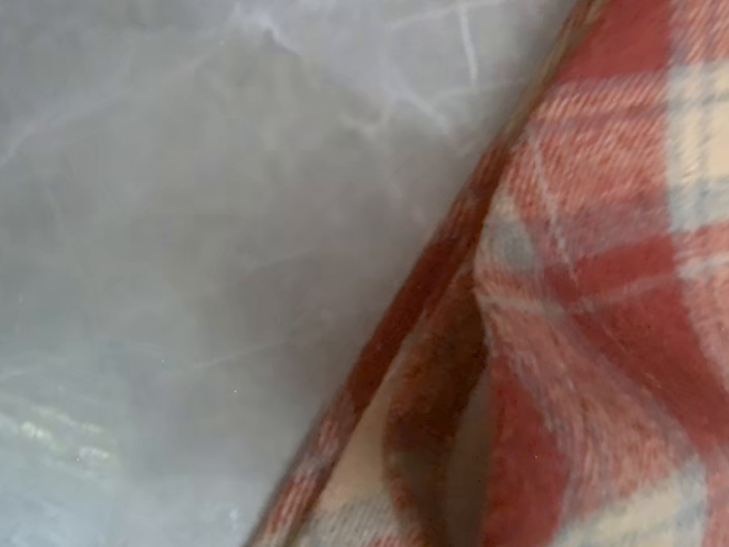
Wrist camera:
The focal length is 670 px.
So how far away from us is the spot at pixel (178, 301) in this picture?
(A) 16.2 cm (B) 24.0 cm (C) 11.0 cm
A
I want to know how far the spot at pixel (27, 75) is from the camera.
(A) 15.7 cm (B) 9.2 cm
A
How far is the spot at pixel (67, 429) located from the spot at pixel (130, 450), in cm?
1.3 cm
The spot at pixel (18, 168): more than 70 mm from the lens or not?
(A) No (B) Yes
B
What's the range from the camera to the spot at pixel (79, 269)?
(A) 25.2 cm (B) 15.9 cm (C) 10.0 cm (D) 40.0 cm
B
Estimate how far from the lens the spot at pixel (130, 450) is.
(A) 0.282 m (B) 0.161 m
B
